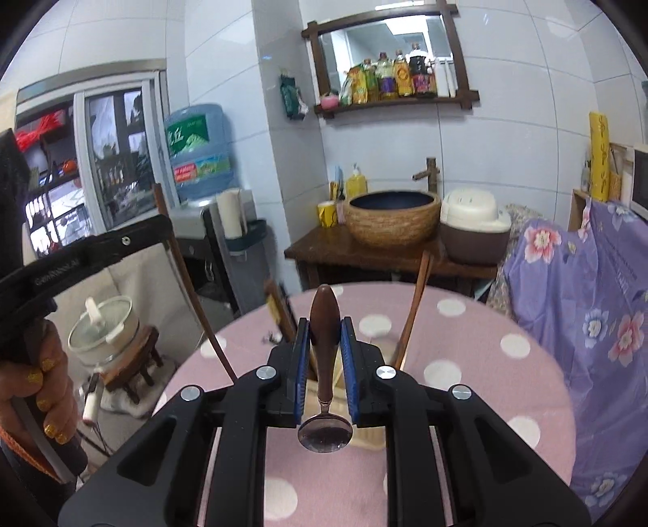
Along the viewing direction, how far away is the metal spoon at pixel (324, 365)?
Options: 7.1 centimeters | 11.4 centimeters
11.4 centimeters
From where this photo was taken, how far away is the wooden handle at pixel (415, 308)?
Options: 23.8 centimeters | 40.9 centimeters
23.8 centimeters
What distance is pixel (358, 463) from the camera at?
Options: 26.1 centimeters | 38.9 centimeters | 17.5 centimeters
26.1 centimeters
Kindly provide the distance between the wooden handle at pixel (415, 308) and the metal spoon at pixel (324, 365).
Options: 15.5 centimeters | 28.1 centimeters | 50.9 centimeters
15.5 centimeters
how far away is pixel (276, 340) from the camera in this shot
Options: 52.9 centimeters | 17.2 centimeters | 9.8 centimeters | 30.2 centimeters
52.9 centimeters
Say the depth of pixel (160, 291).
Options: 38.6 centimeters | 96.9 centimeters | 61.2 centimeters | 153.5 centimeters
96.9 centimeters
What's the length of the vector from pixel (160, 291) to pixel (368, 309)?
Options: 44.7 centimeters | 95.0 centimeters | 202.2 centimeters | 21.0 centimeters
95.0 centimeters
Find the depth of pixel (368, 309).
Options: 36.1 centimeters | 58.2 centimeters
58.2 centimeters
